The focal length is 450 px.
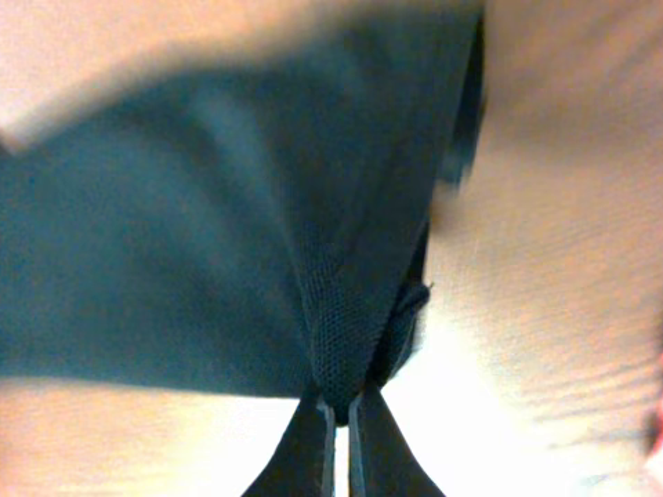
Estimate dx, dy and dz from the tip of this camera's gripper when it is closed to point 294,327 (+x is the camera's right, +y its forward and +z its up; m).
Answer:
(-0.023, 0.164, -0.011)

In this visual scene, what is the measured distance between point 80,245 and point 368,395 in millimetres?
279

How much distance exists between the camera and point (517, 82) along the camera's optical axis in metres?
0.221

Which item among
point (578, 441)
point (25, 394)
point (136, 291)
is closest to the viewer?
point (578, 441)

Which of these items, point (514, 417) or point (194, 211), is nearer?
point (514, 417)

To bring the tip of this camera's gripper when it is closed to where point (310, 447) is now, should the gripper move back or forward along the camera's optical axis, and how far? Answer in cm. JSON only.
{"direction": "back", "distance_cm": 3.1}

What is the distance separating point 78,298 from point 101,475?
121 millimetres

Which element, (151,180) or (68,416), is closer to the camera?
(151,180)

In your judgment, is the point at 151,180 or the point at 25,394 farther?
the point at 25,394

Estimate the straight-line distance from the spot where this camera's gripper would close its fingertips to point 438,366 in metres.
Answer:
0.157

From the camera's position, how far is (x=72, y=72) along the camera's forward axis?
0.295 metres

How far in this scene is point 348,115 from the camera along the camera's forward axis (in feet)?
0.786

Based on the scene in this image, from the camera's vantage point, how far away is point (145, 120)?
0.280 metres

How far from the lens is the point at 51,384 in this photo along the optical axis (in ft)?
1.020

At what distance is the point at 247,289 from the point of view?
266 mm

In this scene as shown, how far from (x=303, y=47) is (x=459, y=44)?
3.34 inches

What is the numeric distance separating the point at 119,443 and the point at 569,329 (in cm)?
28.5

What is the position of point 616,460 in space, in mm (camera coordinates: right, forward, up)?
(141, 217, -105)

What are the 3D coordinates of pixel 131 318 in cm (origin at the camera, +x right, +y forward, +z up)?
(-12.8, 29.0, -4.5)

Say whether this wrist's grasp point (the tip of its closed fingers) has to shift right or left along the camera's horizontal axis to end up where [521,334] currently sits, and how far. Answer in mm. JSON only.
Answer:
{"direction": "right", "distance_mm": 95}

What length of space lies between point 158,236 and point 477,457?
8.87 inches

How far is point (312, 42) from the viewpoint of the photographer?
9.71 inches

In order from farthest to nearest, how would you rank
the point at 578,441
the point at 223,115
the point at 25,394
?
1. the point at 25,394
2. the point at 223,115
3. the point at 578,441

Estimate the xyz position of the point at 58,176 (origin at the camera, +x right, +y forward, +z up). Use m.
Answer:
(-0.183, 0.302, 0.049)

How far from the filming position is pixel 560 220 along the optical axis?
0.219 m

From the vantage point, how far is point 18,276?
0.314 meters

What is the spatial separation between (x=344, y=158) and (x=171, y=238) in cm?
12.1
